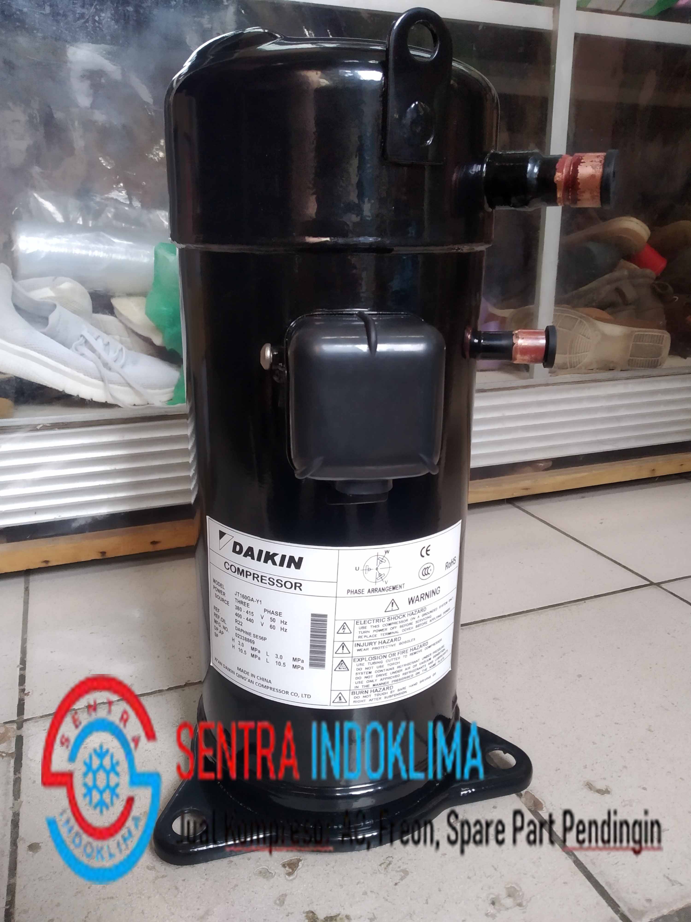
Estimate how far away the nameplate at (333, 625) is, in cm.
37.7
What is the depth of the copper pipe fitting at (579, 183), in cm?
33.5
